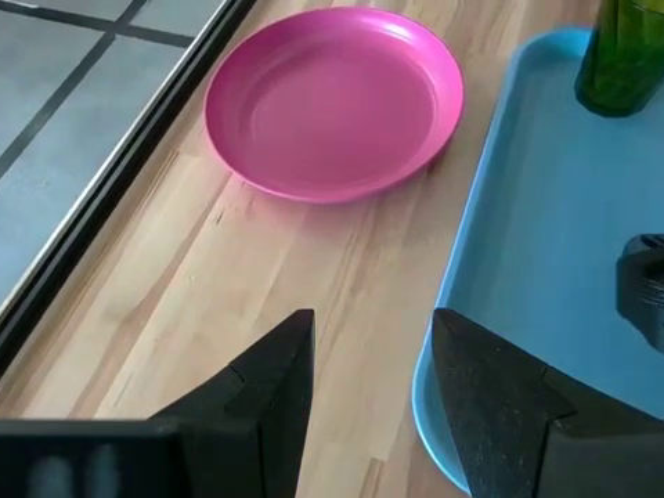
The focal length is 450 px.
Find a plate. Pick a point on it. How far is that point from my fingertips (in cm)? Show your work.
Where the fingertips would meet: pixel (379, 331), depth ≈ 11.0 cm
Plate: pixel (336, 94), depth ≈ 46.7 cm
Forward = object depth − fingertip depth = 46.7 − 11.0 = 35.7 cm
Right of the fingertips ≈ -1.1 cm
Down from the fingertips ≈ -18.4 cm
Total distance = √(forward² + right² + down²) = √(35.7² + (-1.1)² + (-18.4)²) = 40.2 cm
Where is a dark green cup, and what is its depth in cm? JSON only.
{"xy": [649, 32], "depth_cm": 34.5}
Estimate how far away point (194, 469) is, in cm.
3.8
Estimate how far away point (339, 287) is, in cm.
37.6
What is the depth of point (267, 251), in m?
0.399
